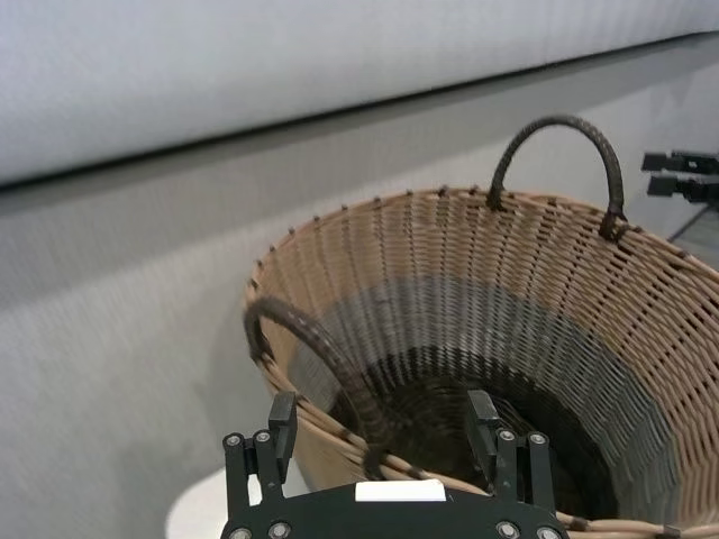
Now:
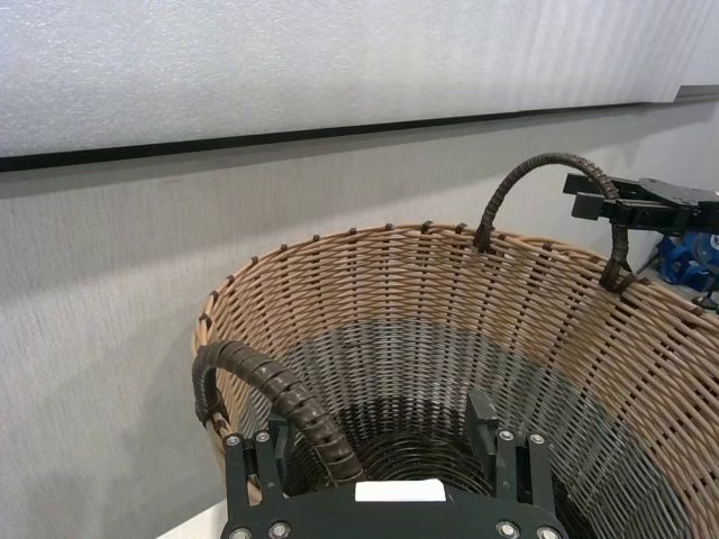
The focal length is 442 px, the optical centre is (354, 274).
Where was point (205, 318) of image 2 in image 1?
[252, 283]
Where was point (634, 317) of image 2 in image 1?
[629, 262]
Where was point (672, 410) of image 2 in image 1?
[661, 343]
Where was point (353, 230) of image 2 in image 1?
[377, 198]
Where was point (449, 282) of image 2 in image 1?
[468, 240]
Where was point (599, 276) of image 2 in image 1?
[598, 227]
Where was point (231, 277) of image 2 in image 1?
[272, 248]
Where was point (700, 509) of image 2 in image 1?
[680, 421]
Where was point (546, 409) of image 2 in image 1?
[560, 350]
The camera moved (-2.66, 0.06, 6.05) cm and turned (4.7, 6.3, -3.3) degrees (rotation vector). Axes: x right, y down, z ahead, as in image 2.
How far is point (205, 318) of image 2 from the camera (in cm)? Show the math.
In image 1: (252, 283)
Lens distortion: small
Corrected for the turn = (252, 283) rotated by (-4.7, -6.3, 3.3) degrees = (197, 313)
Shift in x = 197 - 205 = -8 px, too small to triangulate
Estimated depth ≈ 33.7 cm
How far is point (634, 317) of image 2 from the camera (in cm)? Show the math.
In image 1: (629, 262)
Lens distortion: small
Corrected for the turn = (629, 262) rotated by (-4.7, -6.3, 3.3) degrees = (565, 312)
Shift in x = 565 - 634 = -69 px
Pixels from centre = 565 - 354 = 211 px
Depth = (focal length × move right - pixels from centre × move ahead) / shift = (442 × (-2.66) - 211 × 6.05) / (-69) = (-1175.72 - 1276.55) / (-69) = -2452.27 / (-69) = 35.5 cm
